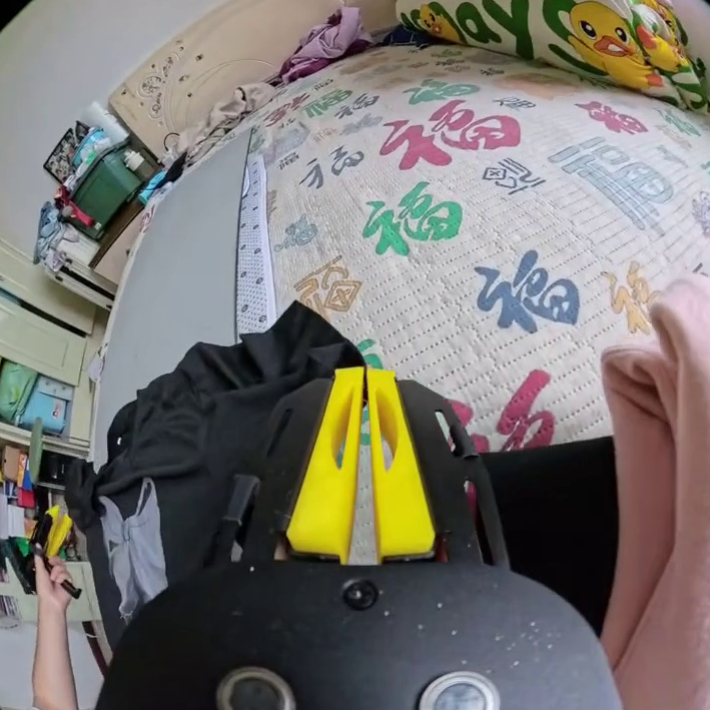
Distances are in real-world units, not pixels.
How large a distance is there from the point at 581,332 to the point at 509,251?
9.8 centimetres

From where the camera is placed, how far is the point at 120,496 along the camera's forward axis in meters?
0.294

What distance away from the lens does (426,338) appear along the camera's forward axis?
0.751 feet

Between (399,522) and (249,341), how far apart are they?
0.832 feet

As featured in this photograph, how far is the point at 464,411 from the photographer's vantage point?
196 millimetres

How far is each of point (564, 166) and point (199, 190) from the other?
830mm

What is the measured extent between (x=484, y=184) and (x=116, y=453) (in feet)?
2.050

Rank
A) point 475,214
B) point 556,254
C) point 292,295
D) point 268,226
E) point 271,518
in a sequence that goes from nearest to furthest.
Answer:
point 271,518
point 556,254
point 475,214
point 292,295
point 268,226

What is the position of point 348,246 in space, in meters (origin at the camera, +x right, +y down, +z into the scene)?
(-0.007, -0.123, 0.308)

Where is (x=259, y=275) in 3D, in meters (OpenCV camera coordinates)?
(-0.124, -0.104, 0.350)

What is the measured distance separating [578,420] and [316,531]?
195 mm

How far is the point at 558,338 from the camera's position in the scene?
0.184 meters

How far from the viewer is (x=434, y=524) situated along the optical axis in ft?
0.191

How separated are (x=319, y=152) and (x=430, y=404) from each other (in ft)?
1.784

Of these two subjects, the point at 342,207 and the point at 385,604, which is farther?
the point at 342,207

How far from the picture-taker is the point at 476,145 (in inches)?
11.79

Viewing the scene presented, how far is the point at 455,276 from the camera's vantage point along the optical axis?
23.9 cm

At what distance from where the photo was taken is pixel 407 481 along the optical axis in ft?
0.227

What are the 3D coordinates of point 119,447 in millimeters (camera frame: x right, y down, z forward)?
(-368, 135, 332)

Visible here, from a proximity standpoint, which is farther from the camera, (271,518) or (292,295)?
(292,295)

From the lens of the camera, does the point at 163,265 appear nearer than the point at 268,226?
No

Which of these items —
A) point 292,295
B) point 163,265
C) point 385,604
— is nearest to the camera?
point 385,604

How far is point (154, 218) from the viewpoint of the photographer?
0.794 meters
